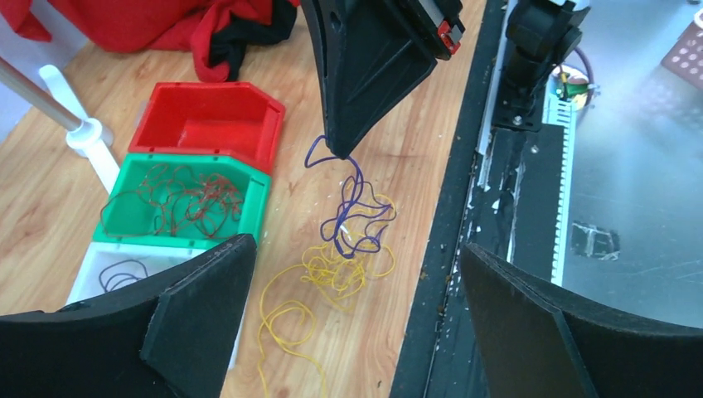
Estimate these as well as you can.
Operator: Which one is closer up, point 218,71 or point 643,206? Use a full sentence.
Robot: From the camera's viewpoint, the closer of point 218,71 and point 643,206 is point 643,206.
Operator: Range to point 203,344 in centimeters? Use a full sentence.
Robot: In this image, the depth of point 203,344 is roughly 10.3 cm.
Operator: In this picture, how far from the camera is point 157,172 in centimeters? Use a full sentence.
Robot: Point 157,172 sits 47.0 cm from the camera.
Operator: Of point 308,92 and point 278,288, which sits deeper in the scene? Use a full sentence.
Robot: Ranking point 308,92 and point 278,288 by depth, the farther comes out as point 308,92.
